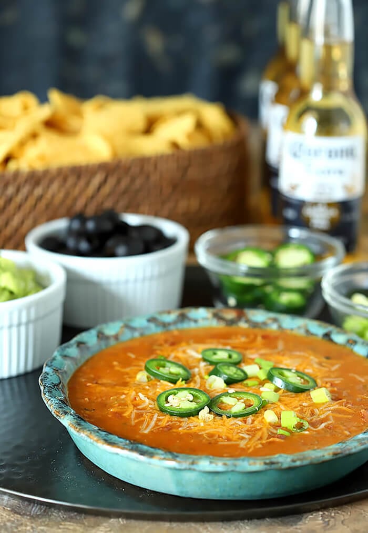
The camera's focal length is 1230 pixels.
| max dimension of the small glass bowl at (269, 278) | 3 inches. |
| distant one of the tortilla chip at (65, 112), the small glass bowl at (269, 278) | The tortilla chip. |
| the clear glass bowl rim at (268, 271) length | 4 inches. |
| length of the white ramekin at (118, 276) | 3 inches. |
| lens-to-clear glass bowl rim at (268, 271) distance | 28 inches. |
